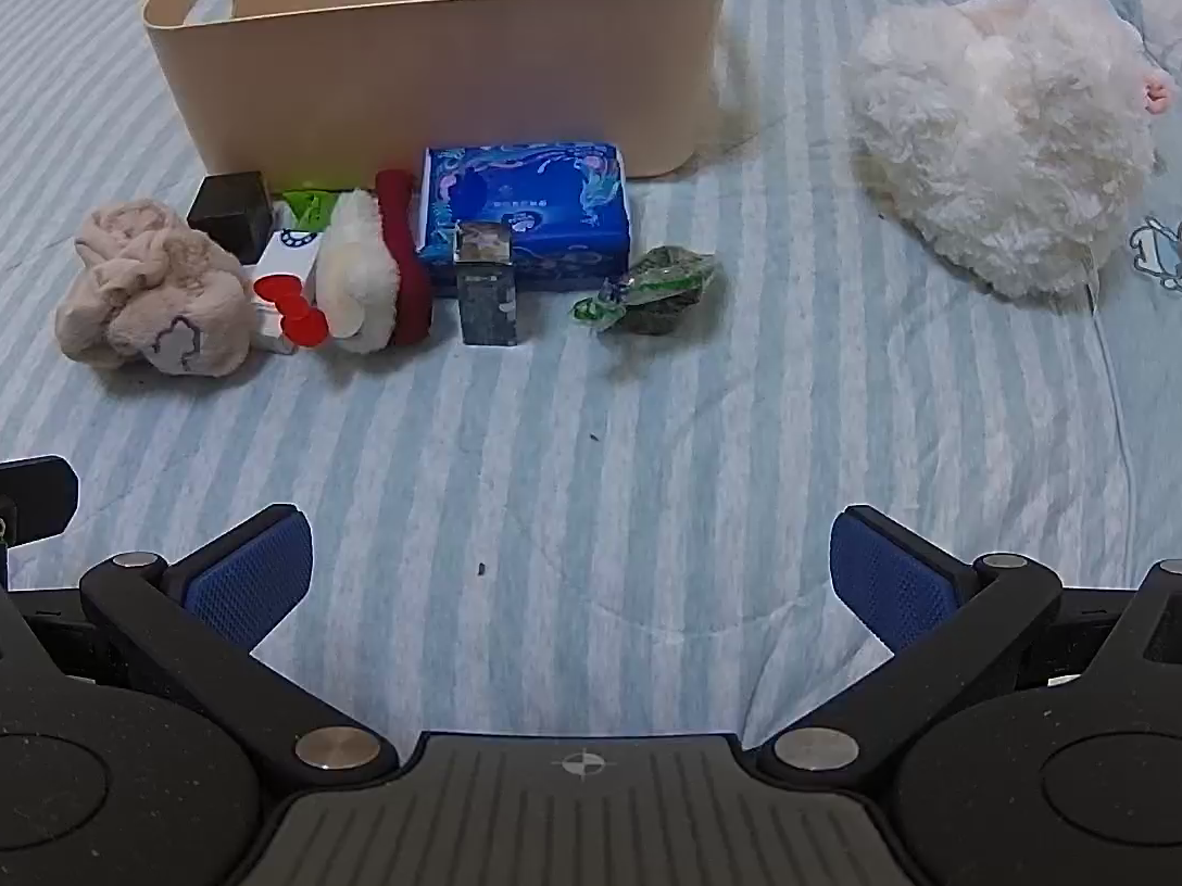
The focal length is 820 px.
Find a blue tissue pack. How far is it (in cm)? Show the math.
Pixel: (560, 203)
Endpoints: (419, 217), (628, 215)
Span in the image = √((628 − 419)² + (217 − 215)²) = 209 px
Actual span ≈ 9.4 cm
Distance = focal length × actual span / span in the image = 820 × 9.4 / 209 = 36.9 cm
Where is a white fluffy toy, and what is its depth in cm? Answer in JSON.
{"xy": [1000, 110], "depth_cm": 33.7}
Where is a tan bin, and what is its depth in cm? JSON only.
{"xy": [475, 7], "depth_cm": 33.4}
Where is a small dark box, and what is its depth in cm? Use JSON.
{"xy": [234, 213], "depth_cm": 37.3}
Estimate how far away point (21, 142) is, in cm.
45.9
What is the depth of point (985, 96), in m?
0.34
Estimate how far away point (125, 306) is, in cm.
30.0
